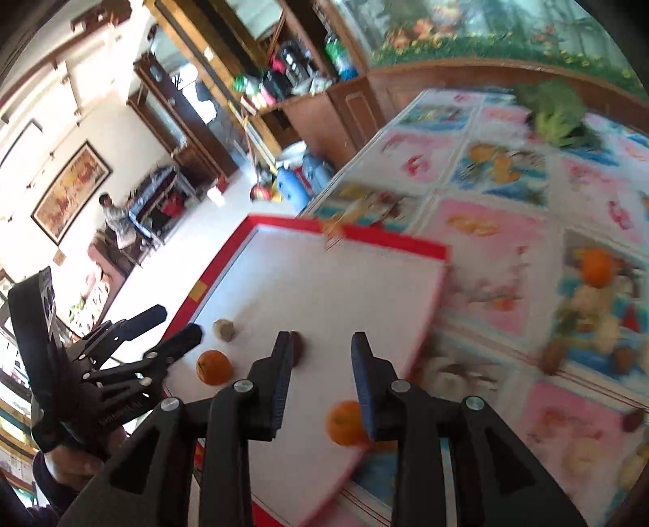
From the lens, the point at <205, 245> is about 2.27 m away.
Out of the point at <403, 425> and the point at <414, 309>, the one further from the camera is the point at <414, 309>.
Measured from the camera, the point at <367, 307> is 0.21 m away.
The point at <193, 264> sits 2.16 m from the camera.
